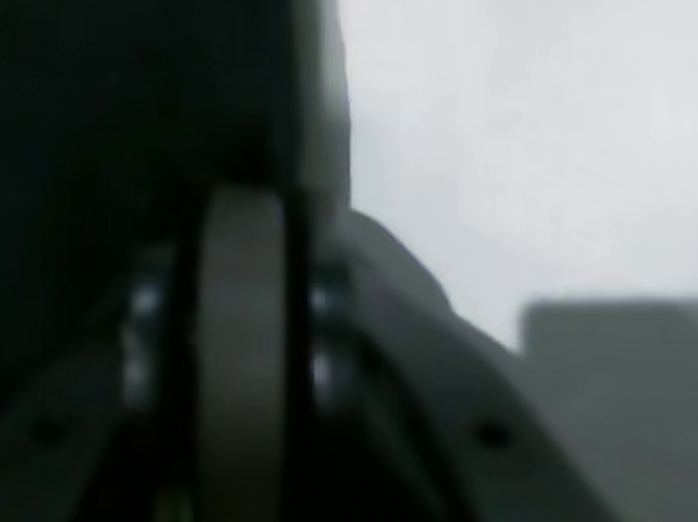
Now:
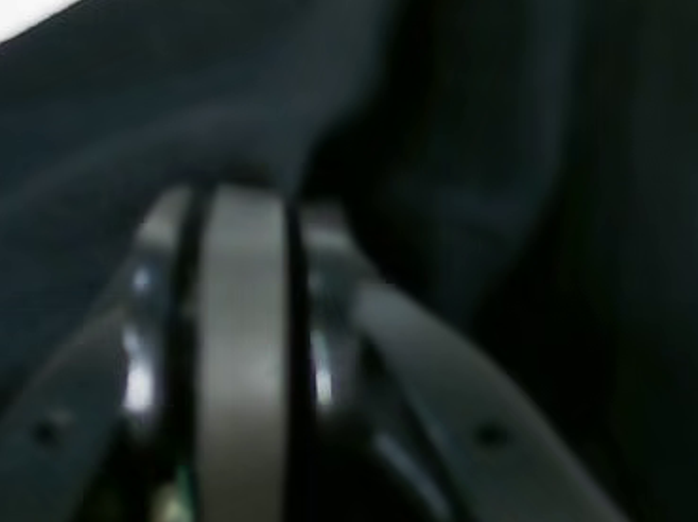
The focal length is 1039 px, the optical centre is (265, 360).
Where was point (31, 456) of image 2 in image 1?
on the gripper
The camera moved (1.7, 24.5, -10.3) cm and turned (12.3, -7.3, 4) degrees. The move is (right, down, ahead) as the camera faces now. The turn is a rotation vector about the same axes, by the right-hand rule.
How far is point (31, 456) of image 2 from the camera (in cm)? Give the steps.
In image 1: it moves with the camera, so can't triangulate
Estimated depth ≈ 8.4 cm
